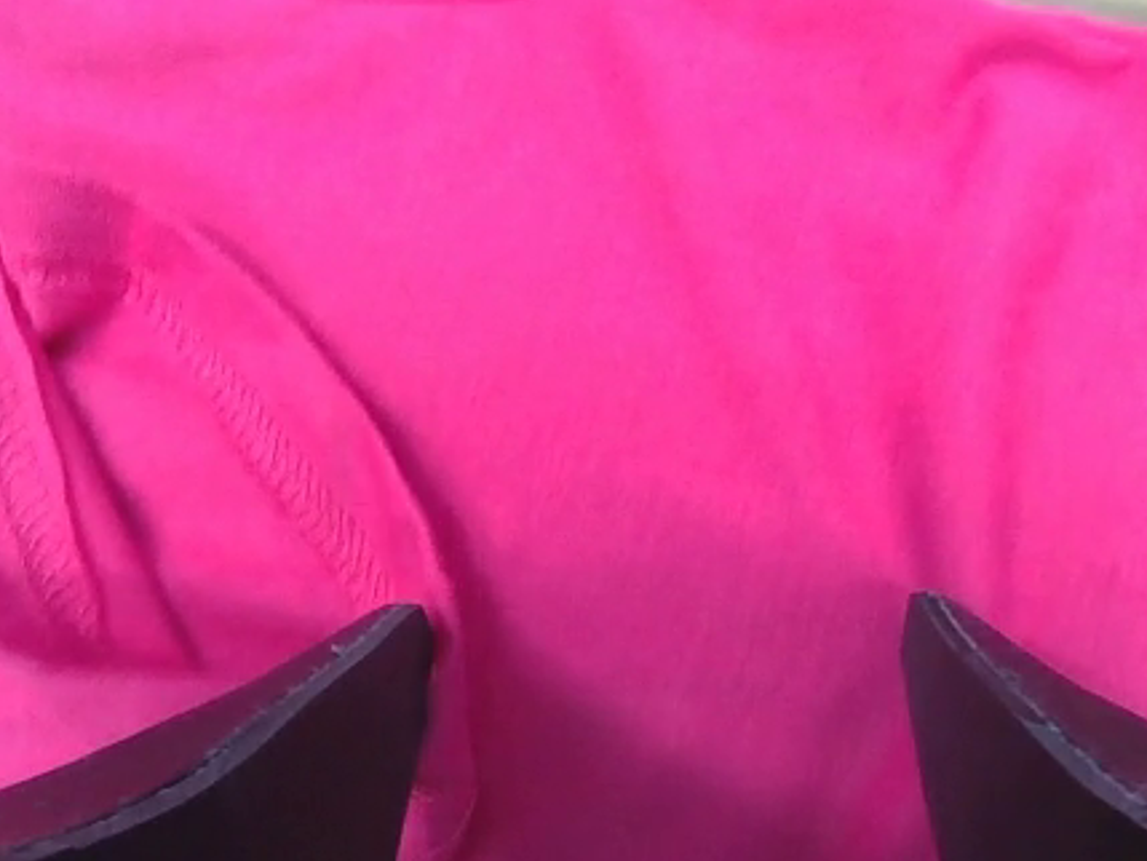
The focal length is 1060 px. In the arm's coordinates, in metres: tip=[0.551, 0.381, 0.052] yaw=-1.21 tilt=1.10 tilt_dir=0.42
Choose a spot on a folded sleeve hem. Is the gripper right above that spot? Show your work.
Folded sleeve hem: at (1, 402)
Spot straight below the gripper: (674, 632)
Error right in the image ≈ -0.110 m
Error up in the image ≈ 0.038 m
Image right, in the arm's axes = (cos(yaw), sin(yaw)) = (cos(-1.21), sin(-1.21)) = (0.353, -0.936)
Image up, in the arm's axes = (-sin(yaw), cos(yaw)) = (0.936, 0.353)
Move = error right * image right + error up * image up = -0.110 * (0.353, -0.936) + 0.038 * (0.936, 0.353) = (-0.003, 0.116) m
Goal = tip + move = (0.551, 0.381) + (-0.003, 0.116) = (0.548, 0.497) m
Length of the move = sqrt((-0.003)^2 + 0.116^2) = 0.116 m
Lined up (within 0.02 m)? 0.116 >= 0.02, so no
